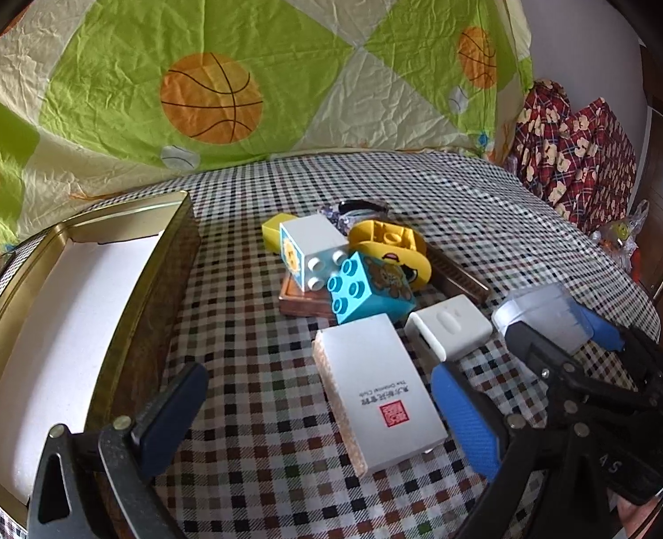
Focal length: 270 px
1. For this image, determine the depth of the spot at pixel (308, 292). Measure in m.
0.172
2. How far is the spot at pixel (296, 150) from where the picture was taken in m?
0.431
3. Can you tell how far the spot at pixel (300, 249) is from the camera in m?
0.156
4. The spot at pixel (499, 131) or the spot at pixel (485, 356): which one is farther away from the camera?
spot at pixel (499, 131)
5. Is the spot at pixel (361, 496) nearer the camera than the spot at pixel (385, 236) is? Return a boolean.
true
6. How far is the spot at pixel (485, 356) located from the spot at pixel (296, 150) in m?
0.414
